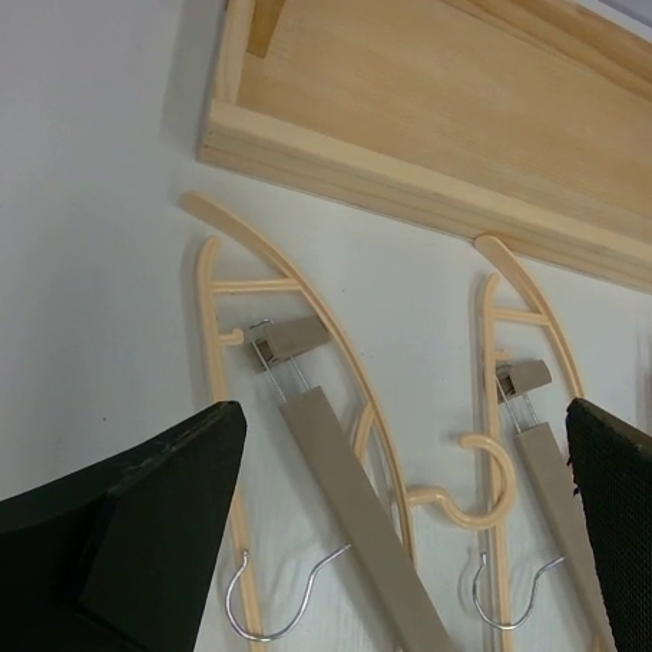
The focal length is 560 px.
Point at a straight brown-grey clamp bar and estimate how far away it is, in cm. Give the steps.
Location: (406, 605)
Edge pixels: (352, 545), (392, 525)
Size in the image = √((392 − 352)² + (545 − 525)²) = 45 px
Actual size ≈ 2.7 cm
Depth = focal length × actual size ÷ size in the image = 560 × 2.7 ÷ 45 = 33.6 cm
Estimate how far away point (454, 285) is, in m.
0.434
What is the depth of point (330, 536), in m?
0.350
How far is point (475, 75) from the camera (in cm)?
48.8
